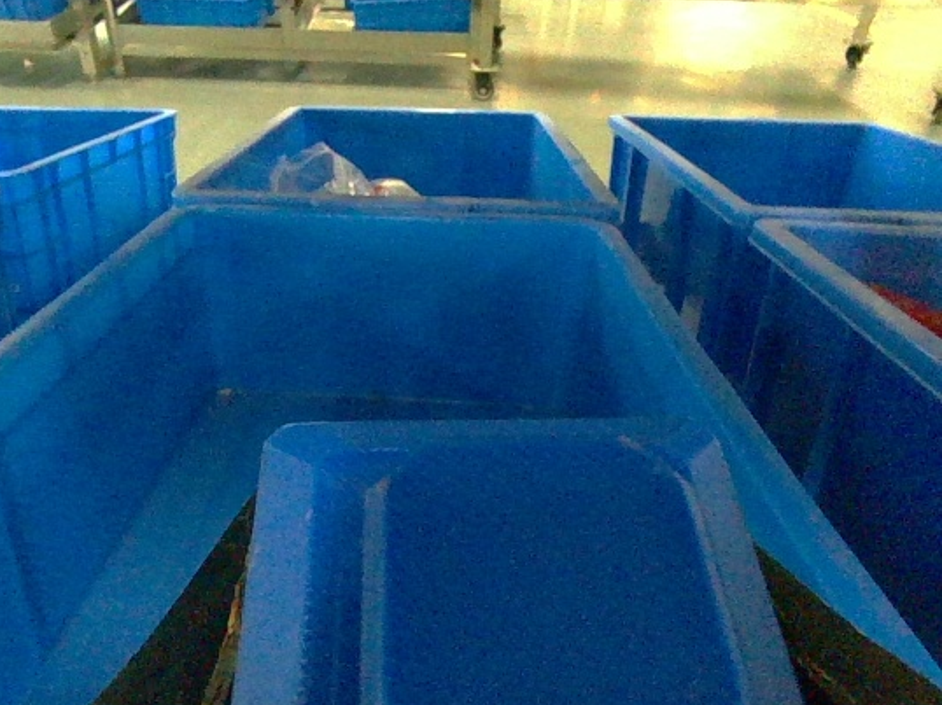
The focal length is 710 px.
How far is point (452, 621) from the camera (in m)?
0.061
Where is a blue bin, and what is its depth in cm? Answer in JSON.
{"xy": [435, 592], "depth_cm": 6.3}
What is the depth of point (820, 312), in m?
0.420
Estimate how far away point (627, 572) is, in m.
0.064
